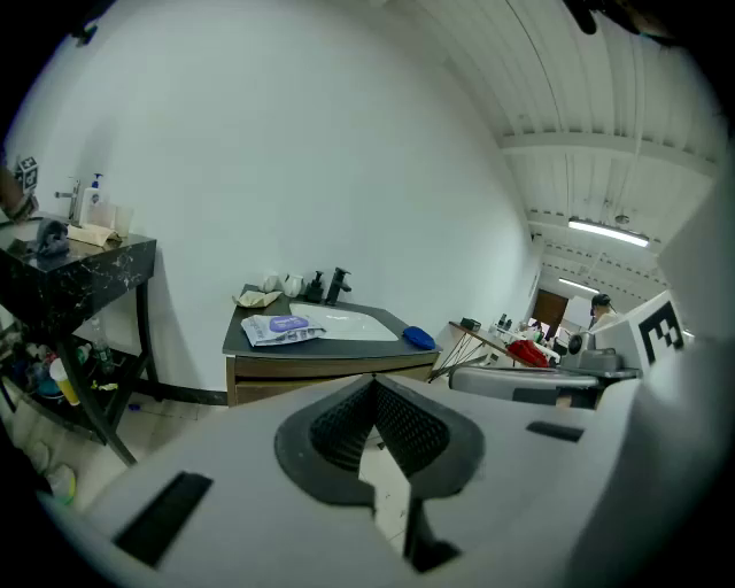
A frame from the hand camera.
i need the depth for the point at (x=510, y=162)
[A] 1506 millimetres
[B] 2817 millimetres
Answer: A
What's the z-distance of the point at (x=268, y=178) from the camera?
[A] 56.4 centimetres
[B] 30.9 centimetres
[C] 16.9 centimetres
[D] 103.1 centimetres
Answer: A
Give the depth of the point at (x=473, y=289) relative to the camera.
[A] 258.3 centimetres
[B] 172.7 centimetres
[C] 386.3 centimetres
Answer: B
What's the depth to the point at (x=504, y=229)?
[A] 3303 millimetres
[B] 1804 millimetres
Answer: B
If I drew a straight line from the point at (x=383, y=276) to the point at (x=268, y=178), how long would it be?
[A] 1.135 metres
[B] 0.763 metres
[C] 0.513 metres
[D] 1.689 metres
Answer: B
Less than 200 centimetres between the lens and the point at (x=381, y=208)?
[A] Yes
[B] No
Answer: A
